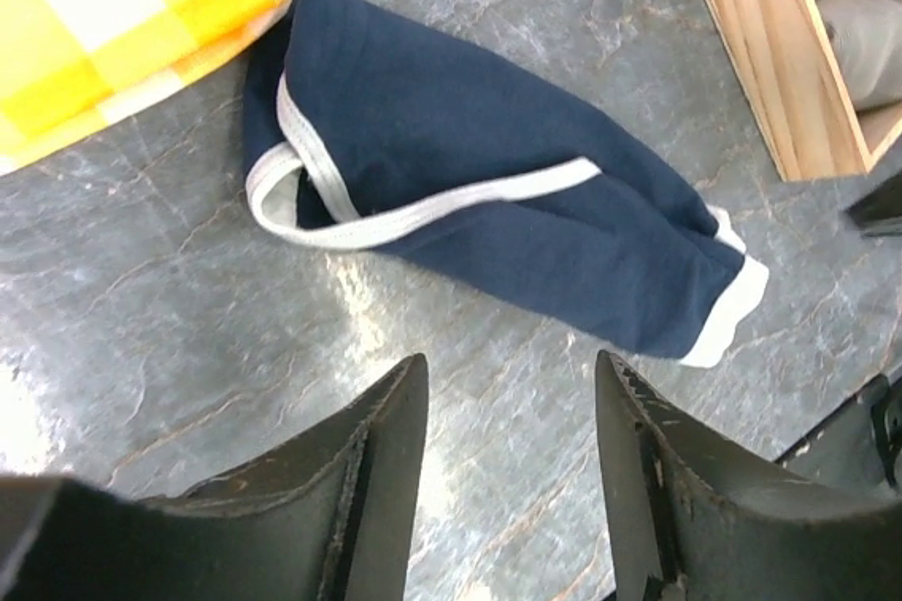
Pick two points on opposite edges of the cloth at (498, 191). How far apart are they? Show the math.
Real span ≈ 8.6 cm
Endpoints: (462, 281), (545, 81)
Span in the image = √((545 − 462)² + (281 − 81)²) = 217 px
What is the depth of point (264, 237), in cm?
20.7
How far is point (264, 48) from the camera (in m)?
0.198
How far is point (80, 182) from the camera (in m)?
0.179
